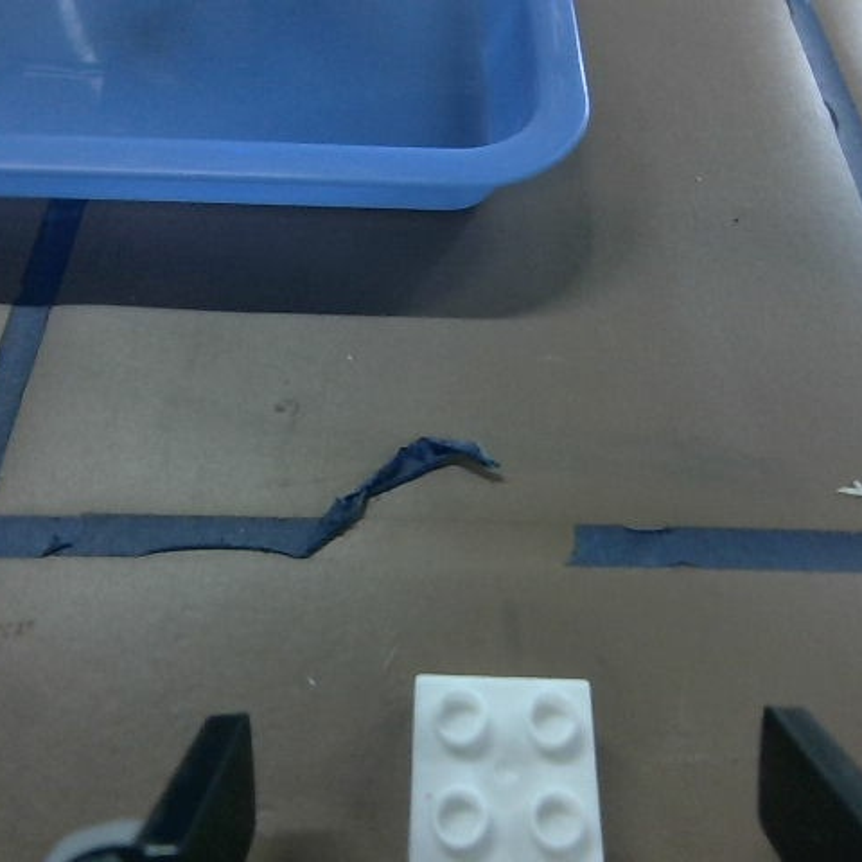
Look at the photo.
how far should the hand go to the side and up or down to be in front of the blue tray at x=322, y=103
Measure in cm. No need to be exact. Write numbers in words.
Answer: Five centimetres left and fifteen centimetres up.
Measured only along the gripper's pointing direction, how far away from the fingertips is the blue tray, in cm? No need to be exact. Write numbers in words.
Answer: Twelve centimetres.
